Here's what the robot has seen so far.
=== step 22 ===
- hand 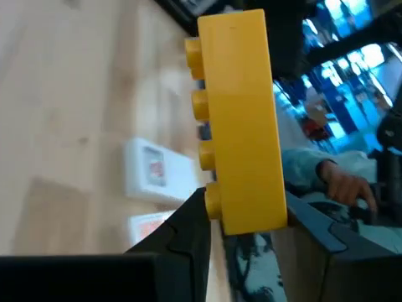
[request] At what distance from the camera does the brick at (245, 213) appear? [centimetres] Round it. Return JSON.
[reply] {"estimate_cm": 8}
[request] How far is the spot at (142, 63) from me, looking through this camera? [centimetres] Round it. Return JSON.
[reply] {"estimate_cm": 40}
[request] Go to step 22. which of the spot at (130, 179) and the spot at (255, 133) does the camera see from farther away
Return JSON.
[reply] {"estimate": "spot at (130, 179)"}
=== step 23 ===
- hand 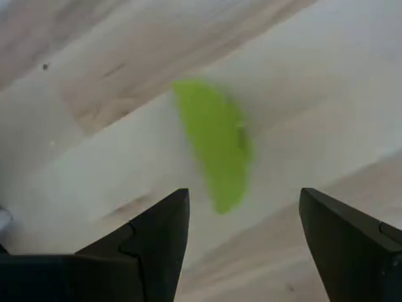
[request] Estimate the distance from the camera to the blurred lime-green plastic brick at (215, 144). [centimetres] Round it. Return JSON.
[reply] {"estimate_cm": 15}
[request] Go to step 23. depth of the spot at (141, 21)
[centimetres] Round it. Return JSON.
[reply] {"estimate_cm": 13}
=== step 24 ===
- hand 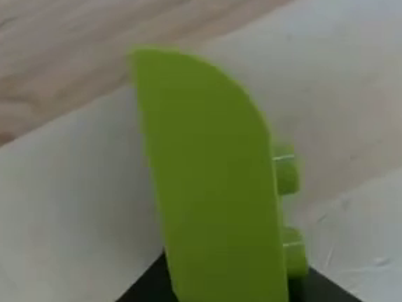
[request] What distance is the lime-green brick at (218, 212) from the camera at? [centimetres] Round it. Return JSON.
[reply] {"estimate_cm": 7}
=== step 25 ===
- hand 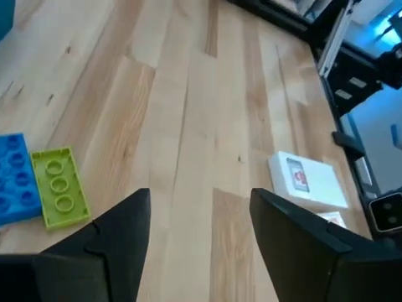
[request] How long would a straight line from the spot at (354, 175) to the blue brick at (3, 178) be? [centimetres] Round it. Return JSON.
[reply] {"estimate_cm": 44}
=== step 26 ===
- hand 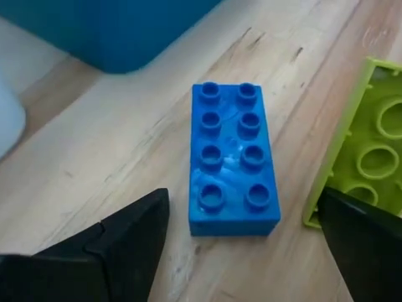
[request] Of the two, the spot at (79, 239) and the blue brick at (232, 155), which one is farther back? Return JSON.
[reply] {"estimate": "blue brick at (232, 155)"}
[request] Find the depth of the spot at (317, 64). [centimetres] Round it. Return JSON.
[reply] {"estimate_cm": 16}
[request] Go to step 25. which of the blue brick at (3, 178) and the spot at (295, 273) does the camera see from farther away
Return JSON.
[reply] {"estimate": "blue brick at (3, 178)"}
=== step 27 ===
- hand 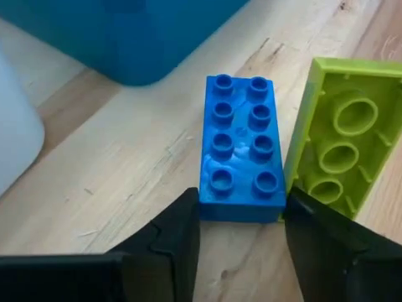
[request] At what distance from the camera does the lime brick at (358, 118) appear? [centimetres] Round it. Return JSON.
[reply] {"estimate_cm": 8}
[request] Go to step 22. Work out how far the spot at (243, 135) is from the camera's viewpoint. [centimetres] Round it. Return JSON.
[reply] {"estimate_cm": 8}
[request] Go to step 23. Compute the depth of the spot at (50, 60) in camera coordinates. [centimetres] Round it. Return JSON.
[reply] {"estimate_cm": 14}
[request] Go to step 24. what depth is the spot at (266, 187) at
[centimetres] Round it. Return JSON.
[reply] {"estimate_cm": 7}
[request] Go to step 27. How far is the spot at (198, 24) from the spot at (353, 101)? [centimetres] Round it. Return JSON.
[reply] {"estimate_cm": 11}
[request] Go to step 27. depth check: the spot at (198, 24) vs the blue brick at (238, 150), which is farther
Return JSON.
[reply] {"estimate": "spot at (198, 24)"}
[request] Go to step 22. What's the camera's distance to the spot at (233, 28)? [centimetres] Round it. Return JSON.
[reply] {"estimate_cm": 8}
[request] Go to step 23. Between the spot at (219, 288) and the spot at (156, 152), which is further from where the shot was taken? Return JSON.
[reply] {"estimate": "spot at (219, 288)"}
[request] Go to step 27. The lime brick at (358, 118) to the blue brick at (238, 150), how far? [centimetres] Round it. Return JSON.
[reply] {"estimate_cm": 4}
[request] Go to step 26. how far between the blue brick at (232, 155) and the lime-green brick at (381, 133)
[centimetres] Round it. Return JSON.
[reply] {"estimate_cm": 5}
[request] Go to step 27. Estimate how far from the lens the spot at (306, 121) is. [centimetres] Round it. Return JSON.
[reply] {"estimate_cm": 8}
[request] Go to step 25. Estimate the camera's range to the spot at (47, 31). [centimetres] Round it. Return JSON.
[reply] {"estimate_cm": 30}
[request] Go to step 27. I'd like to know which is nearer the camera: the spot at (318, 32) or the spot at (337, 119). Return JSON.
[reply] {"estimate": "spot at (337, 119)"}
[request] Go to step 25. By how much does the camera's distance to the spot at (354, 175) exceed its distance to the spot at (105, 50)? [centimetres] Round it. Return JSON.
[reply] {"estimate_cm": 10}
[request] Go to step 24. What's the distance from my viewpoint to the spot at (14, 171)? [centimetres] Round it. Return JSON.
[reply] {"estimate_cm": 10}
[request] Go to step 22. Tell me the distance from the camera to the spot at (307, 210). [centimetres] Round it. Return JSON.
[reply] {"estimate_cm": 8}
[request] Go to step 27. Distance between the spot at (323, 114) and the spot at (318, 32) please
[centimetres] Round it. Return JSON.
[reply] {"estimate_cm": 12}
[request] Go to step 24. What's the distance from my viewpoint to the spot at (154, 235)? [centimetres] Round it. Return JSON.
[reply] {"estimate_cm": 10}
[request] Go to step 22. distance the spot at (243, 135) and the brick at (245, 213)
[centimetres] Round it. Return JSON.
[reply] {"estimate_cm": 2}
